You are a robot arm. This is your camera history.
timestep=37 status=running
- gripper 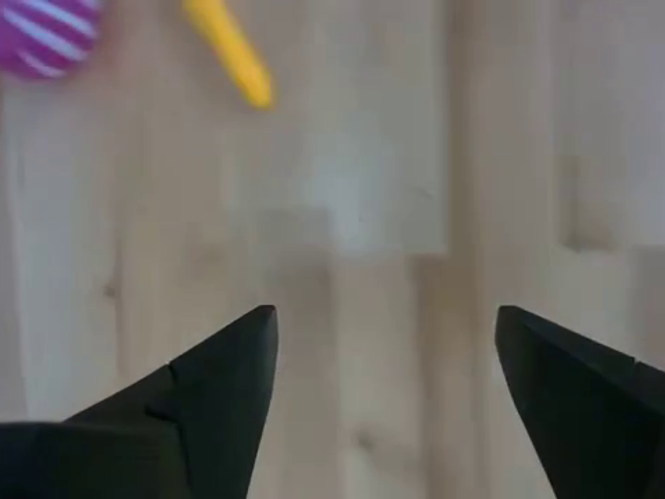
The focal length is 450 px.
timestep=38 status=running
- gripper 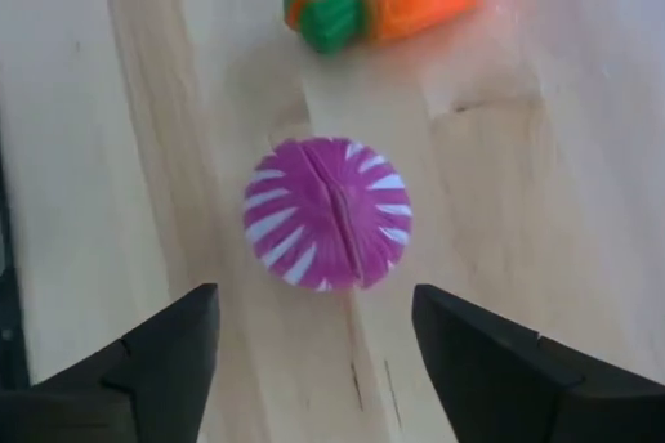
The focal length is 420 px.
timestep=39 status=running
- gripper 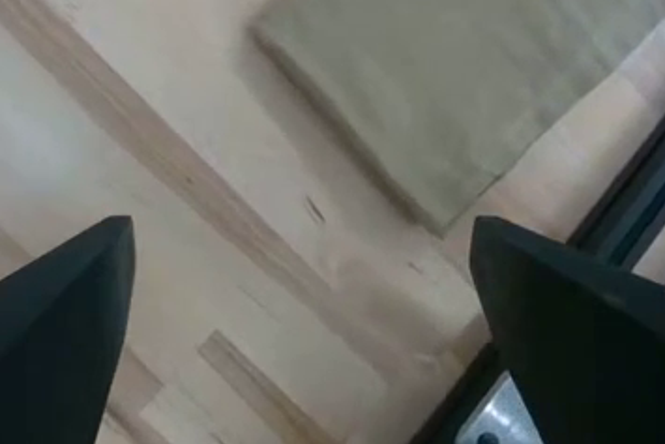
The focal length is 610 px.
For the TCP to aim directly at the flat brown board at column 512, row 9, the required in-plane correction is 4 in right and 1 in up.
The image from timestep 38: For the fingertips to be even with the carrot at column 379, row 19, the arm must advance 3 in.
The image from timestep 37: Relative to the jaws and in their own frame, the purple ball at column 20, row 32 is 5 in left, 3 in up and 3 in forward.
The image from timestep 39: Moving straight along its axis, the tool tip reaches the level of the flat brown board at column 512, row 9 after 7 in.
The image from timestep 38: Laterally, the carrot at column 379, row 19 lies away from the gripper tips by 1 in right.
